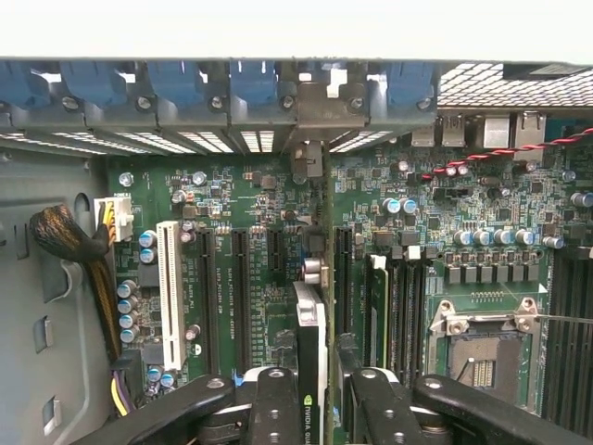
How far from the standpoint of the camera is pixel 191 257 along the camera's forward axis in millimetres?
216

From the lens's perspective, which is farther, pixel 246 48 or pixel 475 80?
pixel 475 80

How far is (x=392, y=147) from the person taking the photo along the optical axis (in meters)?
0.22

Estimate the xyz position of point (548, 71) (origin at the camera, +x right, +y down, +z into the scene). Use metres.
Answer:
(0.060, -0.036, 0.085)

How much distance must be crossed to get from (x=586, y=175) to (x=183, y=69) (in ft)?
0.83

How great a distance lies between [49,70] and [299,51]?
0.07 metres

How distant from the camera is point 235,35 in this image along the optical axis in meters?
0.07

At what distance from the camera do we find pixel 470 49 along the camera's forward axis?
6.8 centimetres

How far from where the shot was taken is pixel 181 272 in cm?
21.5

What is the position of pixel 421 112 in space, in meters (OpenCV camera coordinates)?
(0.037, -0.034, 0.108)

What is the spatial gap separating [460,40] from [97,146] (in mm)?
145

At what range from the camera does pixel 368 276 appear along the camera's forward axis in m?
0.22

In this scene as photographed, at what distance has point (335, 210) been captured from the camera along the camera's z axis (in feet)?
0.72

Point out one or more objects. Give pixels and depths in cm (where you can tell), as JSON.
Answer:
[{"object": "motherboard", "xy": [259, 240], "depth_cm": 21.8}, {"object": "gpu", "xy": [312, 356]}]

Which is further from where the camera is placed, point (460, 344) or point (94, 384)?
point (460, 344)

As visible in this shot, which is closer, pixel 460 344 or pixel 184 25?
pixel 184 25

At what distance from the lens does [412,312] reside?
0.747 ft

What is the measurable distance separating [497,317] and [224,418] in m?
0.20
